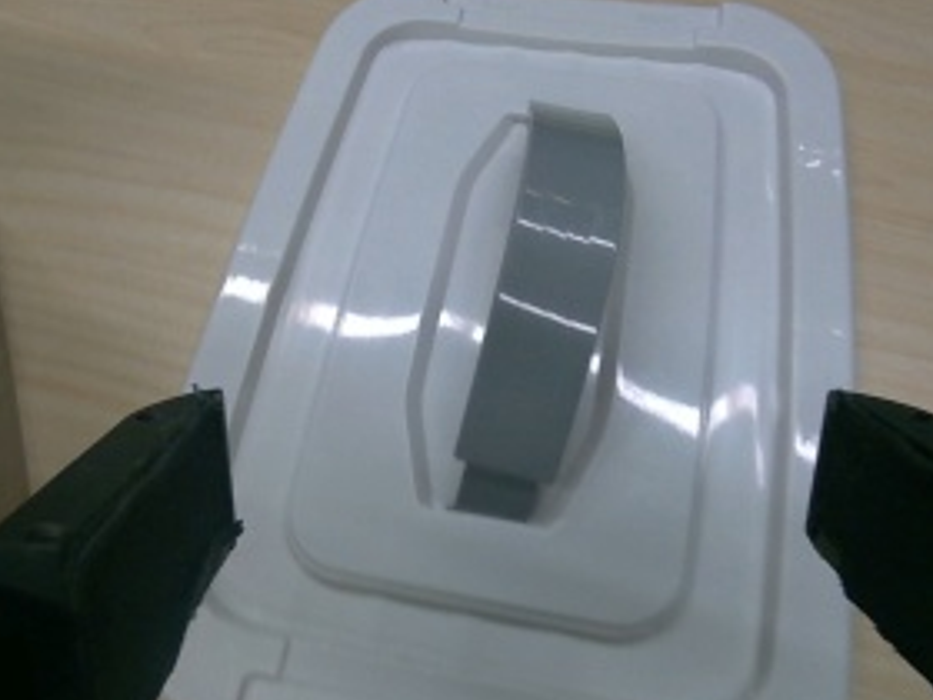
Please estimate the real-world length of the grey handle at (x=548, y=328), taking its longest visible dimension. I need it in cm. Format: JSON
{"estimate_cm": 10.2}
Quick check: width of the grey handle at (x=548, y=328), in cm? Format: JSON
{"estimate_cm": 2.3}
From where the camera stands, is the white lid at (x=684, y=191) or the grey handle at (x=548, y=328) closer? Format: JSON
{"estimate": "grey handle"}
